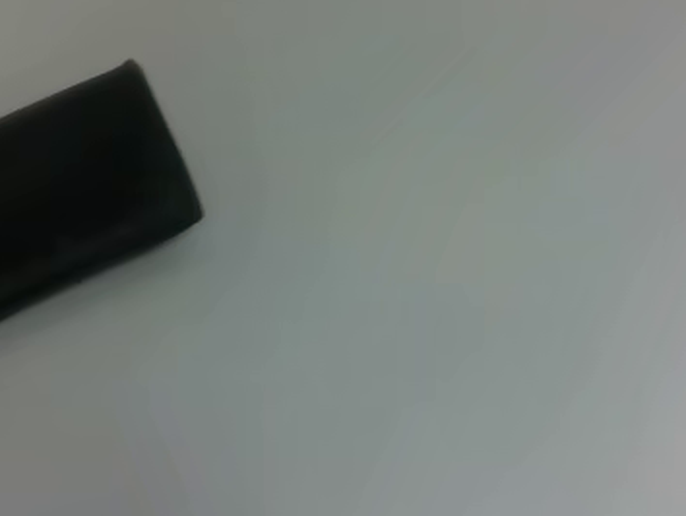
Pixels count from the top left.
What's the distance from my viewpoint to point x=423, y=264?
44.1 centimetres
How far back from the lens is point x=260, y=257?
44.2 centimetres
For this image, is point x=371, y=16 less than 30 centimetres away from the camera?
no
